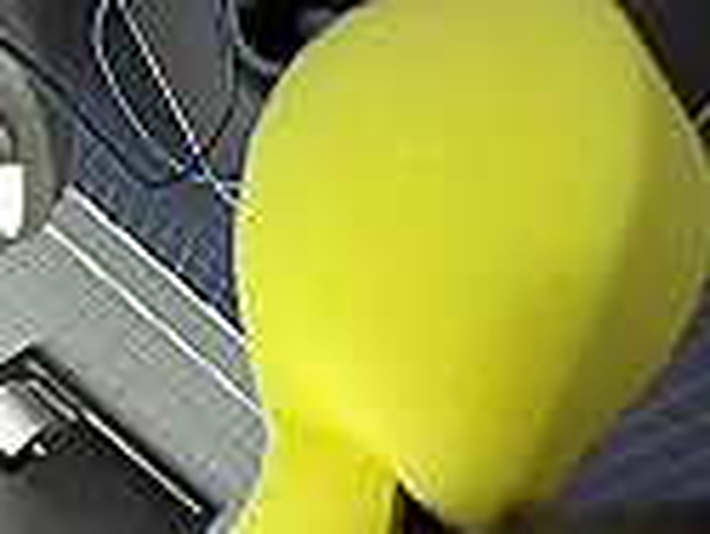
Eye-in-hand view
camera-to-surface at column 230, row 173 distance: 18 in
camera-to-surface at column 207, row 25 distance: 16 in
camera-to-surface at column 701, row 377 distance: 25 in
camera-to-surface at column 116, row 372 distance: 45 in
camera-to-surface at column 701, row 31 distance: 11 in
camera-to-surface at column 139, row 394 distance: 45 in
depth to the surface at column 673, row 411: 27 in
